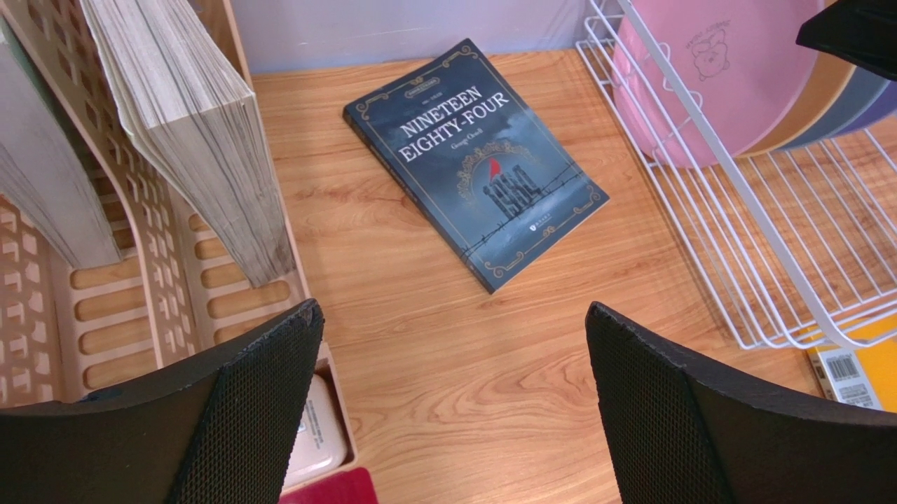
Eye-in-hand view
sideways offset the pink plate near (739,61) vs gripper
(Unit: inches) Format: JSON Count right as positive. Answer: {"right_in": 9.5}
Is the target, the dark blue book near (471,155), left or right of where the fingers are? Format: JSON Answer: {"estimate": "right"}
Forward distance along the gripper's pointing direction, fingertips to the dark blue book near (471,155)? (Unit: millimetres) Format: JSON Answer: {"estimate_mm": 251}
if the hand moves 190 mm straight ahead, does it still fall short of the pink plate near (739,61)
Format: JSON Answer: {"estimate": true}
